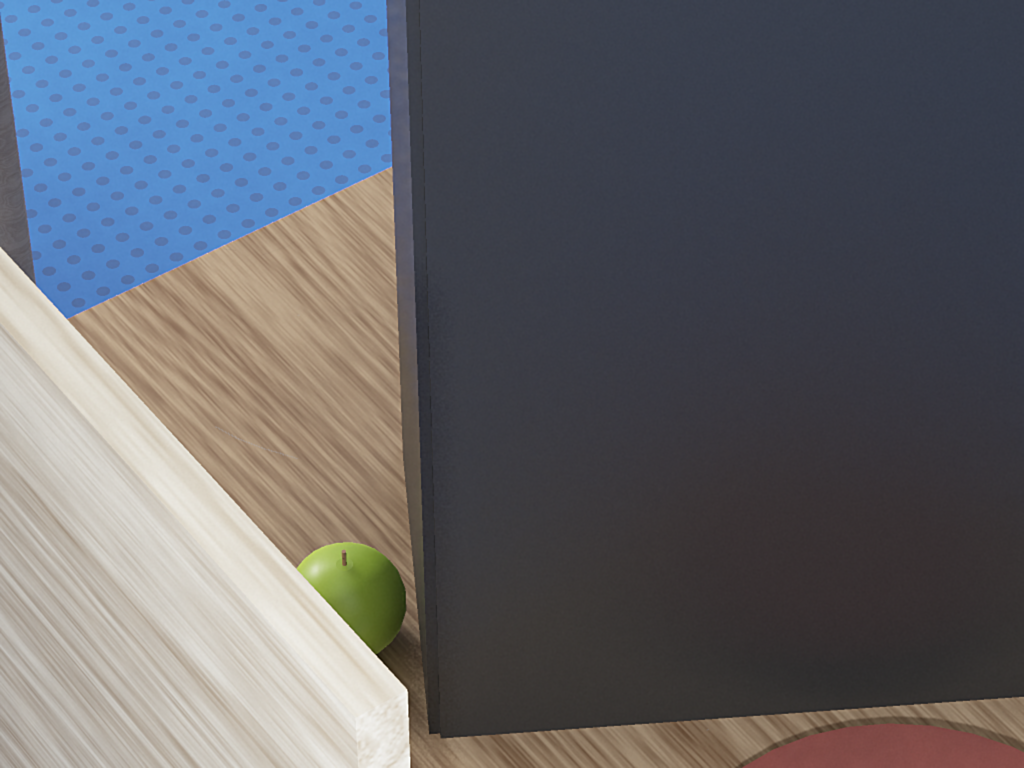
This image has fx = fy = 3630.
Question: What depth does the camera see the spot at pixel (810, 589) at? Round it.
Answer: 1.9 m

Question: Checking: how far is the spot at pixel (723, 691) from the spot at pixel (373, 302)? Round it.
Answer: 0.4 m

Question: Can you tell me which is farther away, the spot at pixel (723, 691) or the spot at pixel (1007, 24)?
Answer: the spot at pixel (723, 691)

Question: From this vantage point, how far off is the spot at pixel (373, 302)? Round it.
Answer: 2.1 m

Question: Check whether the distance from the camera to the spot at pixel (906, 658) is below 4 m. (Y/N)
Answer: Y

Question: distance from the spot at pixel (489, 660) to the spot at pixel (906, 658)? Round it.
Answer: 0.2 m

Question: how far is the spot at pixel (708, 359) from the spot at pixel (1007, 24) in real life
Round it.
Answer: 0.2 m

